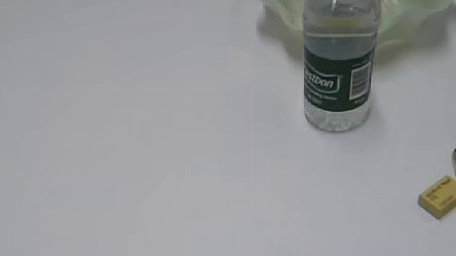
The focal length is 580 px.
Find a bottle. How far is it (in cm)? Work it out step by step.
Position in the image: (341, 8)
Opposite edges: (304, 32), (376, 32)
Span in the image = 376 - 304 = 72 px
True span ≈ 5.5 cm
Depth = focal length * true span / span in the image = 580 * 5.5 / 72 = 44.3 cm
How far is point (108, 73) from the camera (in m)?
0.578
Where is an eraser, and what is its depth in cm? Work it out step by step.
Position in the image: (445, 192)
Opposite edges: (433, 185), (451, 208)
Span in the image = sqrt((451 - 433)^2 + (208 - 185)^2) = 29 px
True span ≈ 2.2 cm
Depth = focal length * true span / span in the image = 580 * 2.2 / 29 = 44.0 cm
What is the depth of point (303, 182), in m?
0.470
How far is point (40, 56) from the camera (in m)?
0.603
